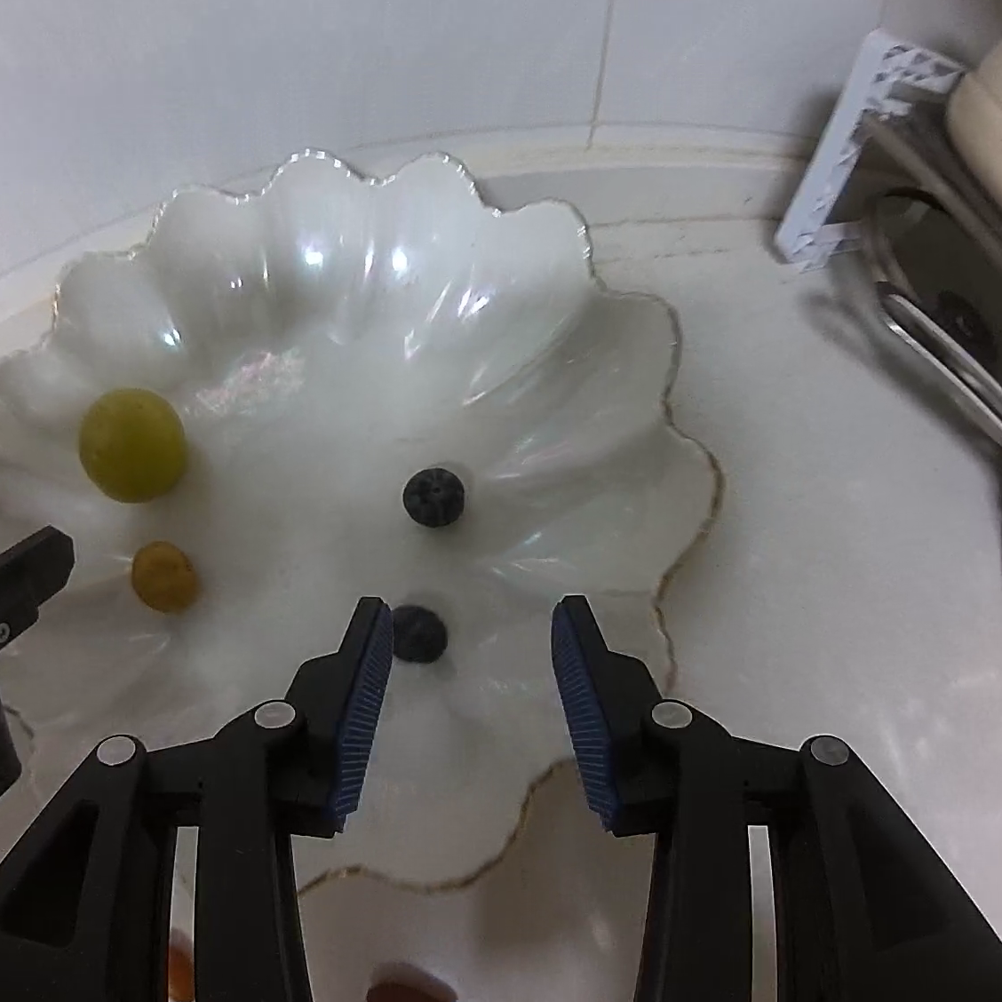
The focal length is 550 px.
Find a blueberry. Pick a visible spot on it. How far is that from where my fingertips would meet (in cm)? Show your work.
Where the fingertips would meet: pixel (476, 615), depth ≈ 12.9 cm
Blueberry: pixel (419, 633), depth ≈ 17.8 cm
Forward = object depth - fingertip depth = 17.8 - 12.9 = 4.9 cm
Right of the fingertips ≈ -1.9 cm
Down from the fingertips ≈ 2.0 cm
Total distance = √(forward² + right² + down²) = √(4.9² + (-1.9)² + 2.0²) = 5.6 cm
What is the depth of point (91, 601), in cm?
17.7
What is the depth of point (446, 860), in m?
0.105
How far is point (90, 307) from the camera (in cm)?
20.0
